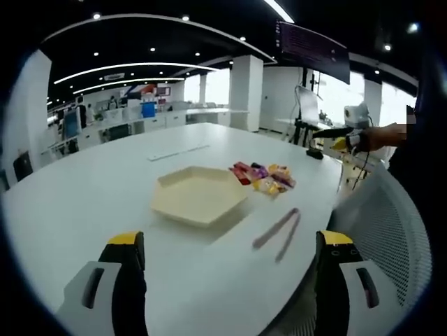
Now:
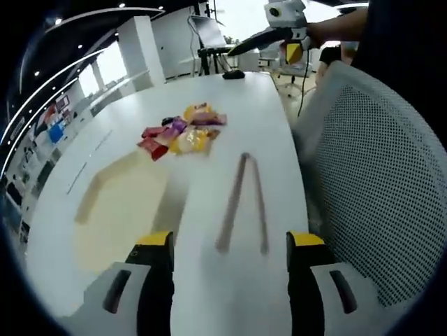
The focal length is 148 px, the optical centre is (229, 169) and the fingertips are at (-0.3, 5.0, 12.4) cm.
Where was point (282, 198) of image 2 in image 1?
[304, 240]
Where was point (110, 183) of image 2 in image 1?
[198, 178]
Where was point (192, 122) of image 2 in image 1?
[272, 175]
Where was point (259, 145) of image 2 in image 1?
[308, 208]
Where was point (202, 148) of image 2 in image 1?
[272, 193]
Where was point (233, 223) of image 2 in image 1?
[268, 239]
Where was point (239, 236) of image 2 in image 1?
[269, 246]
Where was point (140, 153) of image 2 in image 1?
[231, 175]
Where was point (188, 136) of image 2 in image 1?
[267, 182]
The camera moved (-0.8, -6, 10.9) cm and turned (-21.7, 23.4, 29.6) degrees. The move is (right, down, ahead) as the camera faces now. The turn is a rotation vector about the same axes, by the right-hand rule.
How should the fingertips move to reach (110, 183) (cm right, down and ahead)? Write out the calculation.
In image 1: (198, 178)
Lens distortion: too large to triangulate
Estimated depth ≈ 22.0 cm
Right of the camera ≈ -23.3 cm
Down from the camera ≈ 2.6 cm
Offset = (right, down, depth) − fingertips = (-23.3, 2.6, 22.0) − (-0.3, 5.0, 12.4) = (-23.0, -2.4, 9.6) cm
Between the fingers? no
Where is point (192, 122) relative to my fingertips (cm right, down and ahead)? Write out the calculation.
In image 1: (272, 175)
Lens distortion: too large to triangulate
Estimated depth ≈ 29.9 cm
Right of the camera ≈ -7.9 cm
Down from the camera ≈ -10.2 cm
Offset = (right, down, depth) − fingertips = (-7.9, -10.2, 29.9) − (-0.3, 5.0, 12.4) = (-7.6, -15.2, 17.5) cm
Between the fingers? no
